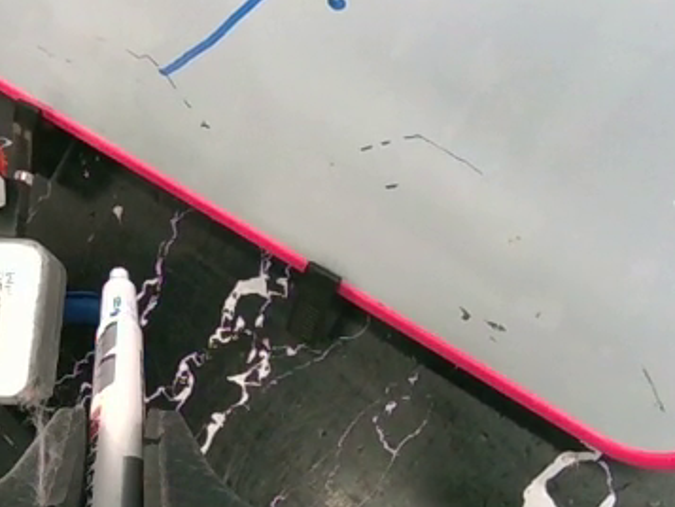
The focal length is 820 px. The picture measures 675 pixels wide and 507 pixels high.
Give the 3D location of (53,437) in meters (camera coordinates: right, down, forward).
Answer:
(-0.042, 0.027, 0.115)

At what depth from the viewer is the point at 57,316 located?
212 mm

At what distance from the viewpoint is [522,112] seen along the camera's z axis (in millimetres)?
222

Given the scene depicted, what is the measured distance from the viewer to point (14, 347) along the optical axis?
0.618ft

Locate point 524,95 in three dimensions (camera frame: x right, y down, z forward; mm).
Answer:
(44, -38, 219)

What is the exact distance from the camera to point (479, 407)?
1.024 ft

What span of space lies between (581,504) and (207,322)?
0.155 meters

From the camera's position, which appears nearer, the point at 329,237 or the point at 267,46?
the point at 267,46

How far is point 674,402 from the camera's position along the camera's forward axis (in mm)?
243

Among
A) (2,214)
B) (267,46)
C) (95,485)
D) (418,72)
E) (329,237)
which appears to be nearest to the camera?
(95,485)

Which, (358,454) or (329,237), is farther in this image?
(358,454)

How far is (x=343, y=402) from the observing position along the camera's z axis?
1.058 ft

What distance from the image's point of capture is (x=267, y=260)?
0.341 meters

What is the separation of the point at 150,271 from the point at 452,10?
0.185m

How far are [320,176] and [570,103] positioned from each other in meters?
0.086

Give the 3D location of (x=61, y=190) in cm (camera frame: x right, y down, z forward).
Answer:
(-12.8, -3.0, 36.9)

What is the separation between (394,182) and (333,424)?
4.32 inches

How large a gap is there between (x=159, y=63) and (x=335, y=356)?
0.129 m

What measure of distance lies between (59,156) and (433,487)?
0.721ft

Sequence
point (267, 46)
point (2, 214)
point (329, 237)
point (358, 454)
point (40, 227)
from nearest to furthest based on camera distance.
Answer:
point (2, 214)
point (267, 46)
point (329, 237)
point (358, 454)
point (40, 227)

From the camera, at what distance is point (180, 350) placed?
0.341 metres

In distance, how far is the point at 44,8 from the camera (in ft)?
1.018

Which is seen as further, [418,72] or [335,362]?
[335,362]
